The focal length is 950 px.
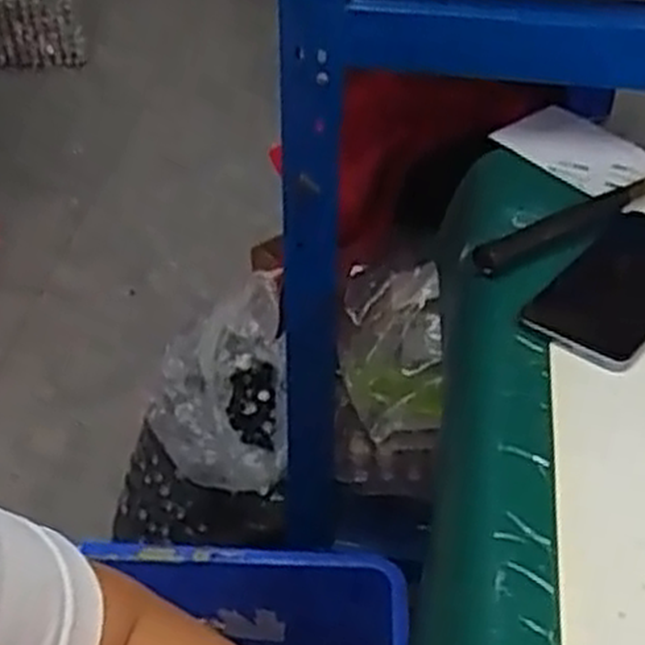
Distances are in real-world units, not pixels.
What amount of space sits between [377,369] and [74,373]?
1.001m

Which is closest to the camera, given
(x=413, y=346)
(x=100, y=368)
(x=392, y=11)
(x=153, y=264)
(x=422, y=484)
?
(x=392, y=11)

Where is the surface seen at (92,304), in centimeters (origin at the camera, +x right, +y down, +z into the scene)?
(-46.3, -3.6, 193.3)

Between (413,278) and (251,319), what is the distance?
588 mm

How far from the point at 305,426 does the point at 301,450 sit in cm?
4.2

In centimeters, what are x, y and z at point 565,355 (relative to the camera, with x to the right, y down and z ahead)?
(14.8, 2.0, 58.1)

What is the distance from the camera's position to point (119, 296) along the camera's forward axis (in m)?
1.981

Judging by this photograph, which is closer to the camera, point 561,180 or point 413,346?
point 561,180

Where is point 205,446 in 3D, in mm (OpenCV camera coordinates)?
(-151, 160, 1225)

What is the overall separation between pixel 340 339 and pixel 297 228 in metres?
0.130

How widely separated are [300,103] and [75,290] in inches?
52.00

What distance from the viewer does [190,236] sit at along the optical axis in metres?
2.186

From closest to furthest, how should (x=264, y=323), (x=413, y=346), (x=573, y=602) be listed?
(x=573, y=602)
(x=413, y=346)
(x=264, y=323)

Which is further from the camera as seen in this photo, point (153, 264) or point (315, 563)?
point (153, 264)

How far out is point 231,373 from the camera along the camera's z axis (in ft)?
4.541

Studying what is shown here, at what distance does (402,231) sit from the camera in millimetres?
922

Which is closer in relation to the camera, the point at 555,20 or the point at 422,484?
the point at 555,20

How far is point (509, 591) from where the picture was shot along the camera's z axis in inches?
17.57

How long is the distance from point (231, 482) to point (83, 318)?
2.486 feet

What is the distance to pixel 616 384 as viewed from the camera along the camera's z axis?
565 mm

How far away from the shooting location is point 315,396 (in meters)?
1.062

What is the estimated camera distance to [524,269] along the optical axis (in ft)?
2.138

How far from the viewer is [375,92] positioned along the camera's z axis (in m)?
1.002
